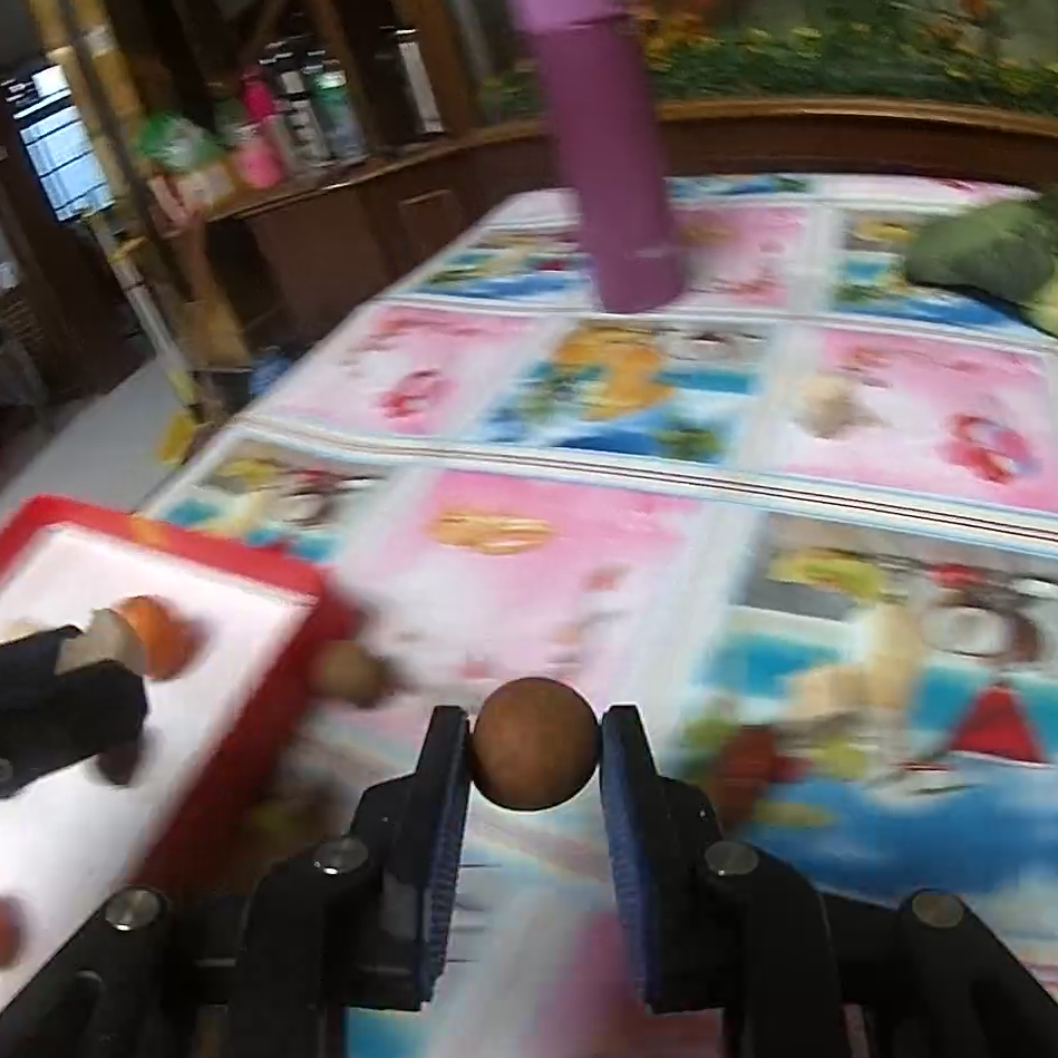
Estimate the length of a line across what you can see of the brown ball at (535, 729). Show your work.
Physical size ≈ 2.3 cm
Edge pixels: (535, 677), (535, 809)
Apparent size = 809 - 677 = 132 px
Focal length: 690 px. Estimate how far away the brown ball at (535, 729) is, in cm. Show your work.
Depth = focal length · physical size / apparent size = 690 · 2.3 / 132 = 12.0 cm
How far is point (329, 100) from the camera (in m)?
1.380
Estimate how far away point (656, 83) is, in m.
1.023
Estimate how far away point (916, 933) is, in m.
0.061
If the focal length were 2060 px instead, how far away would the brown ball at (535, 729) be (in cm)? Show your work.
Depth = focal length · physical size / apparent size = 2060 · 2.3 / 132 = 35.9 cm
